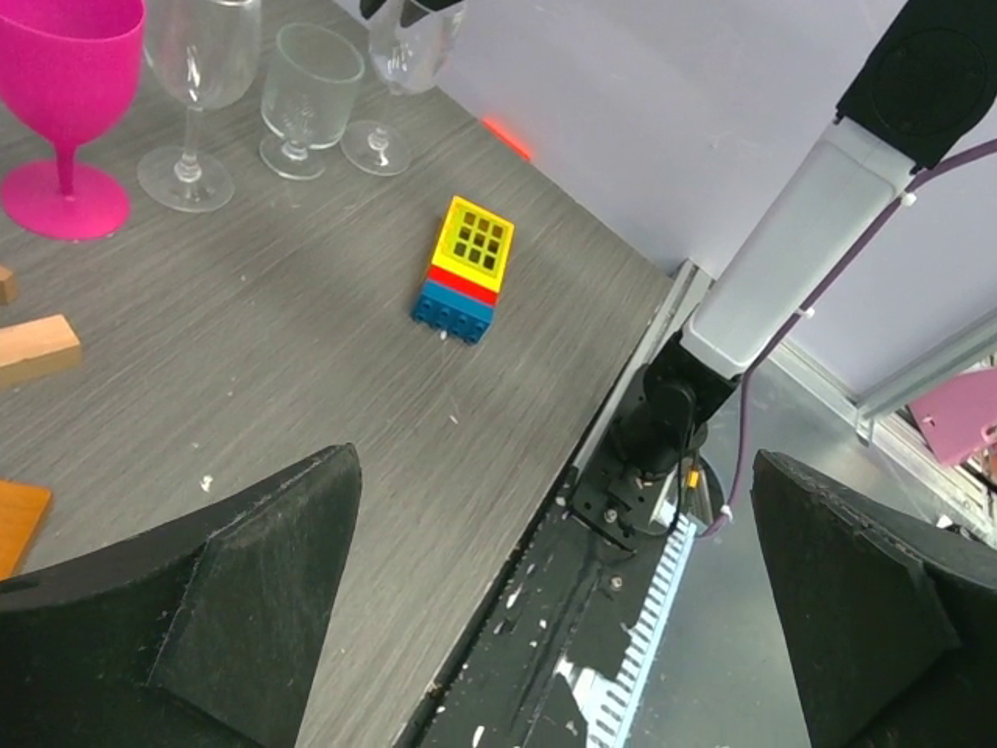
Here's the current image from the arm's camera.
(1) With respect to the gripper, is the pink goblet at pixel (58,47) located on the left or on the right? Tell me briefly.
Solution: Confirmed: left.
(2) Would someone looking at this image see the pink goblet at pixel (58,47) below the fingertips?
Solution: No.
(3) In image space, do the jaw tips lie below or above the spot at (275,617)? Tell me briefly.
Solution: In the frame, the jaw tips are above the spot at (275,617).
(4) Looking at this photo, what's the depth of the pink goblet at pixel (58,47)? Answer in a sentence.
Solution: The depth is 35.0 centimeters.
